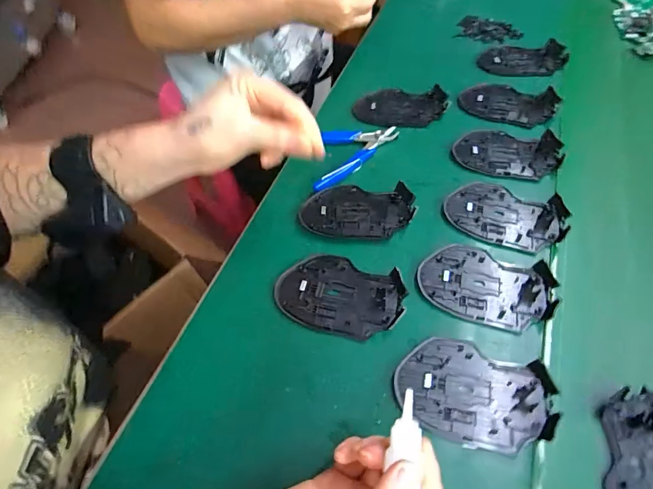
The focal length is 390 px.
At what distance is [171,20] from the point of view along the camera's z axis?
1.921ft

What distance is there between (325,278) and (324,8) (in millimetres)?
400

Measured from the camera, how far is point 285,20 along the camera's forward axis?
0.58 meters

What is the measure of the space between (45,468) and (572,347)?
0.39m

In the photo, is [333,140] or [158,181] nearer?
[158,181]

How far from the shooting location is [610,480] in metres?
0.27

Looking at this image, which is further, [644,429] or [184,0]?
[184,0]

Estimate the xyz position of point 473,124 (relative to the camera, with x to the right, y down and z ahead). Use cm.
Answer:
(18.2, -14.8, 47.3)

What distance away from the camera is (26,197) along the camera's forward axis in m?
0.34

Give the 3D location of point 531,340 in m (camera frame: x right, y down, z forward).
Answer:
(0.170, 0.080, 0.315)

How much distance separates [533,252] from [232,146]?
0.945 feet

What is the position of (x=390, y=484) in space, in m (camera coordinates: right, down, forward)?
(0.033, 0.121, 0.195)

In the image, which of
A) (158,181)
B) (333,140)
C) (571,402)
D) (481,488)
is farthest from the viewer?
(333,140)

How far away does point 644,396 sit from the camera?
287 mm

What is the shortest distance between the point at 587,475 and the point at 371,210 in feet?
0.92

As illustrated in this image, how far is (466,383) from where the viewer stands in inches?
11.86

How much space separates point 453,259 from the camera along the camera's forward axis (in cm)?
36.5

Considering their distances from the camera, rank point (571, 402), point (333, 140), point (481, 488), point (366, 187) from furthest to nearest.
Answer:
point (333, 140) → point (366, 187) → point (571, 402) → point (481, 488)

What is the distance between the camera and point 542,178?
41.1 cm

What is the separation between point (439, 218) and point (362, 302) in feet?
0.40

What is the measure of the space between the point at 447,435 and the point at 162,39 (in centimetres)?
64.4

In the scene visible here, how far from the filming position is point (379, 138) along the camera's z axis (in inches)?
18.21

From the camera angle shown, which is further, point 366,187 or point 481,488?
point 366,187
